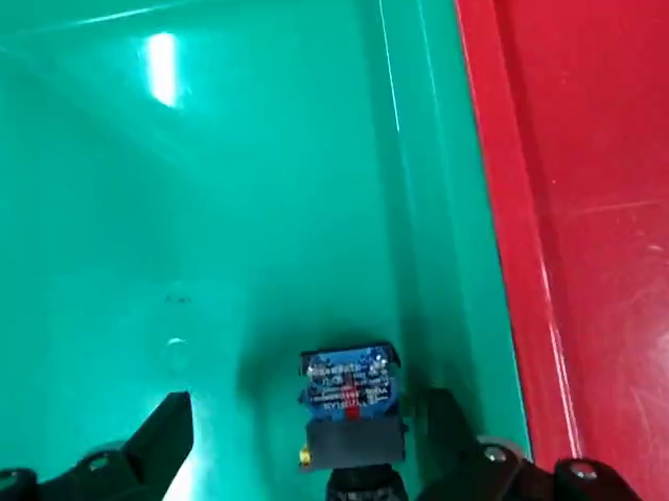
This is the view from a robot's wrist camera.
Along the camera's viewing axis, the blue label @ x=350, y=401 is 14.0 cm out.
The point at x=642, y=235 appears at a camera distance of 16.4 cm.
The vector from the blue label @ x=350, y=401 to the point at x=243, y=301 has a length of 6.6 cm.
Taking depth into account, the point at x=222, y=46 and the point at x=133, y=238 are 10.2 cm apart.
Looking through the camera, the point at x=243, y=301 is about 17.6 cm away.
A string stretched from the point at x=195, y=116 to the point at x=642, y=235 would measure 20.2 cm.
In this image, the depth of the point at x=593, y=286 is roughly 16.2 cm.
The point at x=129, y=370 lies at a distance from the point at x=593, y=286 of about 19.9 cm.
